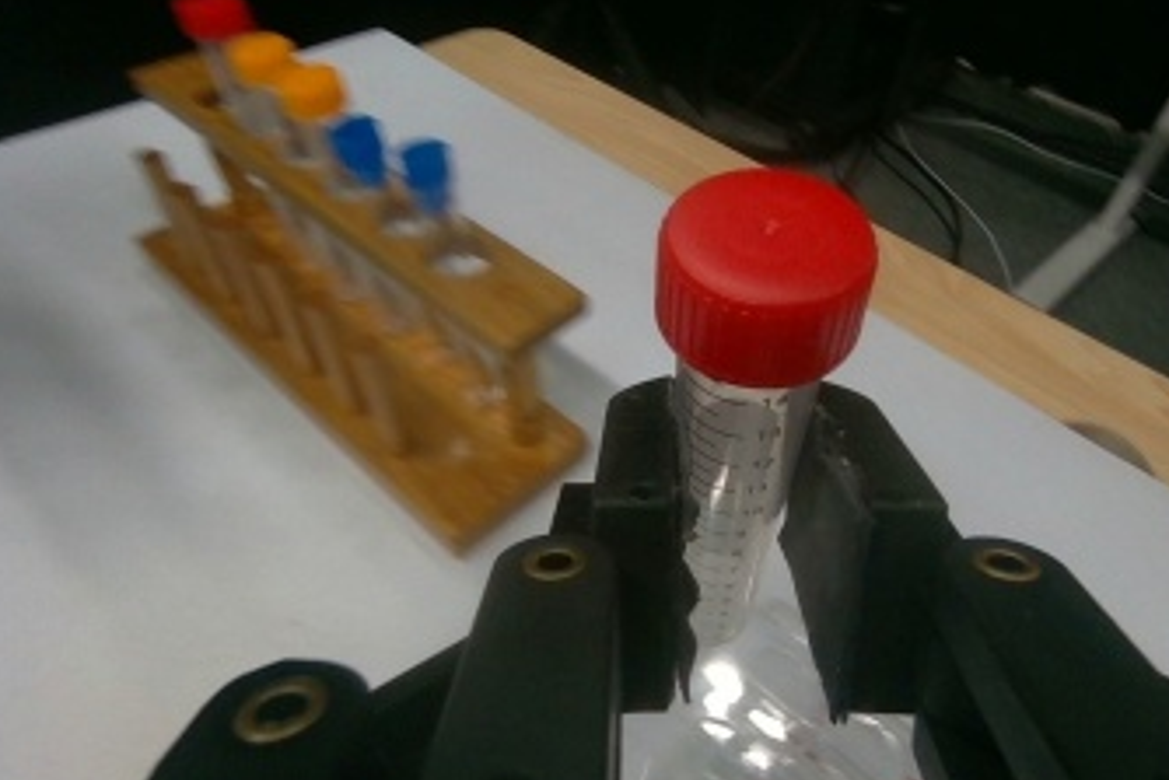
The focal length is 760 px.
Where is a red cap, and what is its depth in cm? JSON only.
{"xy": [768, 253], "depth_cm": 5.9}
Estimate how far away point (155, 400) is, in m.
0.314
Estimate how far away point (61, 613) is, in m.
0.251
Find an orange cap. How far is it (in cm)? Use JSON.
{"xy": [309, 82], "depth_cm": 24.9}
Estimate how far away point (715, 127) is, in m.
1.521
